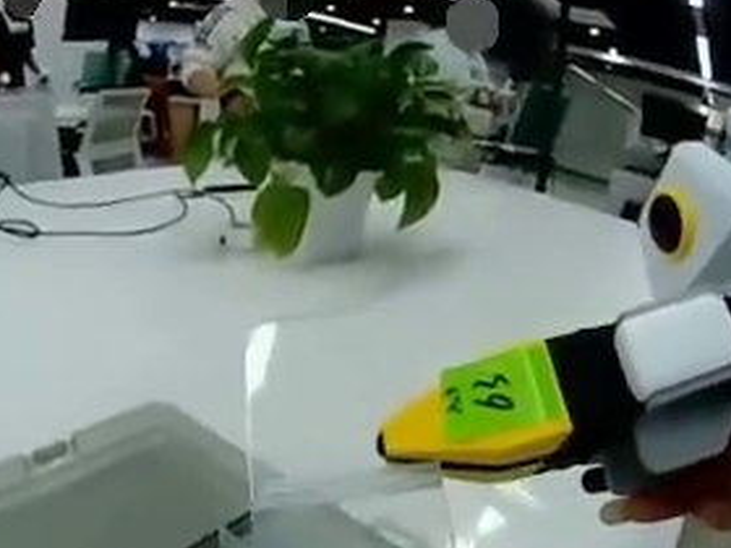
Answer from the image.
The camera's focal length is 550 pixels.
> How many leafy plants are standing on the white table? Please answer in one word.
One
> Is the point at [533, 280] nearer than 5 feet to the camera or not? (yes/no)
yes
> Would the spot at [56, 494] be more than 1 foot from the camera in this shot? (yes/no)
no
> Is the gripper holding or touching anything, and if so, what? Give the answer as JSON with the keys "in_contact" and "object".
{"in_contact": true, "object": "thin clear transparent sheet or bag"}
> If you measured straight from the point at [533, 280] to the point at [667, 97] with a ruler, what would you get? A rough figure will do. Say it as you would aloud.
seventeen feet
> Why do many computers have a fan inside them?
The fan moves air over the hot parts to keep them from overheating.
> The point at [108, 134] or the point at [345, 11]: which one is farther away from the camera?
the point at [345, 11]
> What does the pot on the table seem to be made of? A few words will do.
White plastic or ceramic
